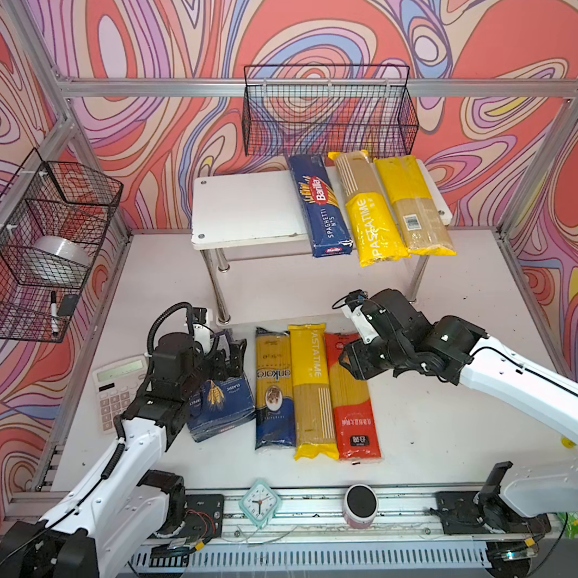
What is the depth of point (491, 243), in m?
1.227
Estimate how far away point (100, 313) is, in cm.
109.6
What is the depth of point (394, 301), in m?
0.585
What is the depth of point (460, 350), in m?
0.524
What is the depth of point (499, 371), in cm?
49.5
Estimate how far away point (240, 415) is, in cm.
82.2
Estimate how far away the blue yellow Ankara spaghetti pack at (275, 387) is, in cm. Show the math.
Physical size: about 26.5 cm
Opposite edges: (275, 330), (275, 444)
Size in the image = 444 - 330 = 114 px
Focal length: about 400 px
Depth = focal length * physical size / size in the image = 400 * 26.5 / 114 = 93.0 cm
